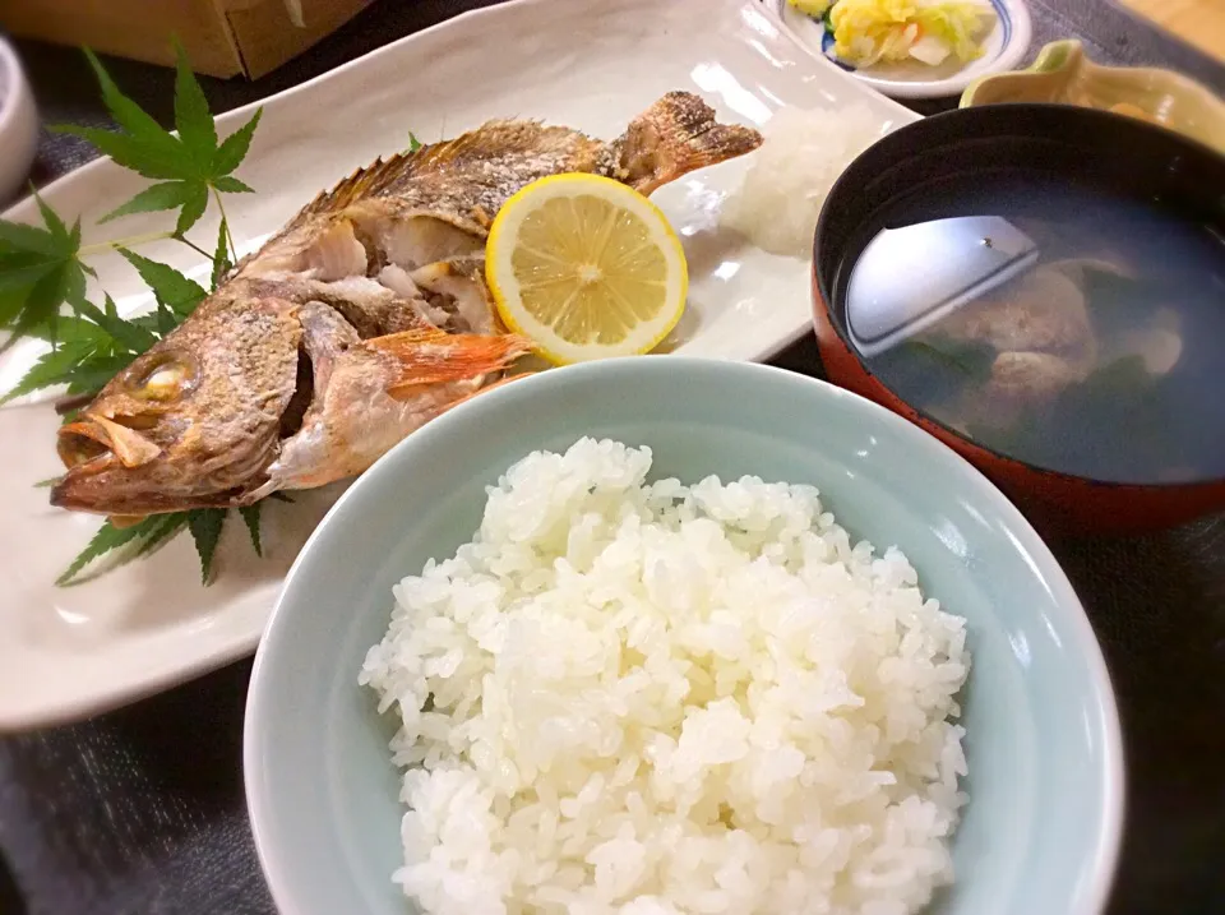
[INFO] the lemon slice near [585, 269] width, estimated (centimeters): 6
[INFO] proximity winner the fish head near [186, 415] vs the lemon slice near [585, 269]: fish head
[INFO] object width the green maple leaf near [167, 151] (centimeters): 6
